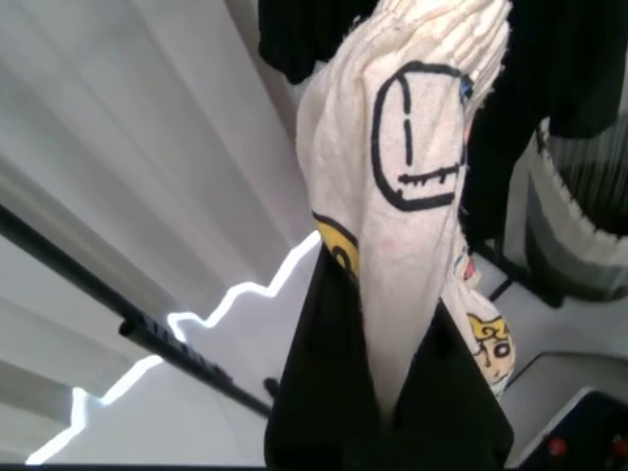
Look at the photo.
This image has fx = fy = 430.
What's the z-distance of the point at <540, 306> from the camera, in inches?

Depth: 43.0 inches.

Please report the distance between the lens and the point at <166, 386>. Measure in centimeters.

I'd estimate 126.1 centimeters.

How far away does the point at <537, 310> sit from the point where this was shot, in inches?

Roughly 43.0 inches.

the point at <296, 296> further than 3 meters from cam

No

